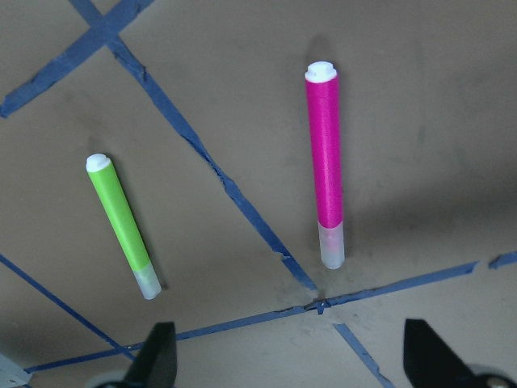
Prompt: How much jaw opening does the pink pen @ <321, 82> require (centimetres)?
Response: 1.4cm.

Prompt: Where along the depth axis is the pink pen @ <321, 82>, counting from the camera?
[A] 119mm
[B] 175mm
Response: B

